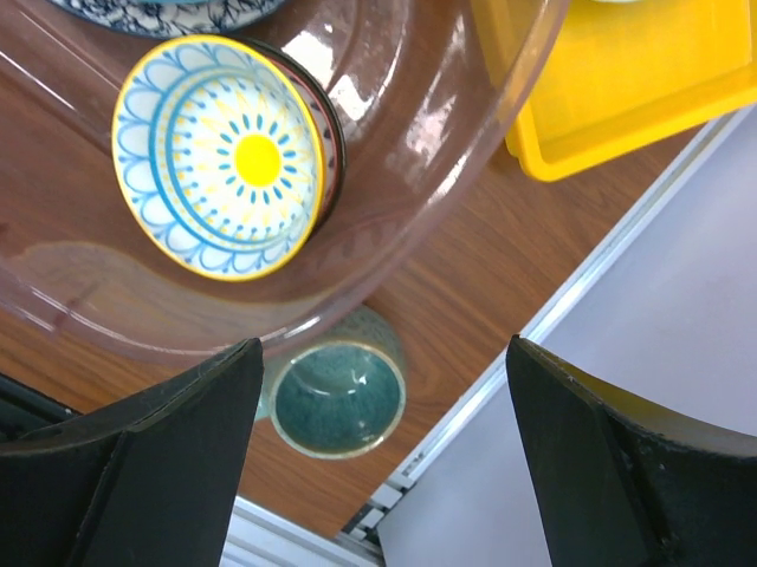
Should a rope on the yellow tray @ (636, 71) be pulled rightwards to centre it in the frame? no
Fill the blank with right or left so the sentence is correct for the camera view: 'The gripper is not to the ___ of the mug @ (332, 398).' left
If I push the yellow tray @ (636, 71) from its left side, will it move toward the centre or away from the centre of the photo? away from the centre
